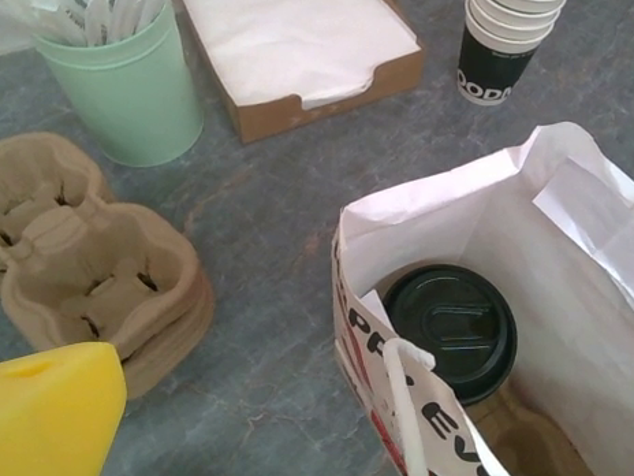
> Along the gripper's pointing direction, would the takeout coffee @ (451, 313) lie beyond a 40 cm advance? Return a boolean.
false
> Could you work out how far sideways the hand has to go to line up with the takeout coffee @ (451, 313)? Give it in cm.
The lateral move that lines the hand up with the takeout coffee @ (451, 313) is 3.9 cm right.
